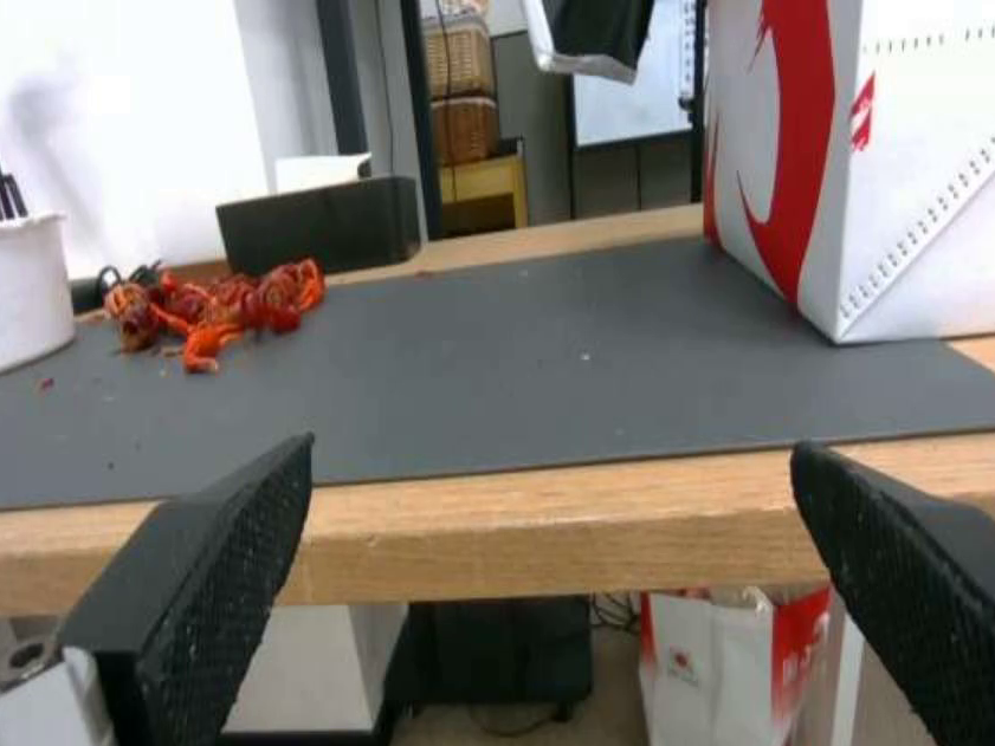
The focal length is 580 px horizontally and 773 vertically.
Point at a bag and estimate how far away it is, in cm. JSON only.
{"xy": [725, 657], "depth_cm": 90.1}
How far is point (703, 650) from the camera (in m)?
0.92
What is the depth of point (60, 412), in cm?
37.0
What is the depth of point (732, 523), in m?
0.18
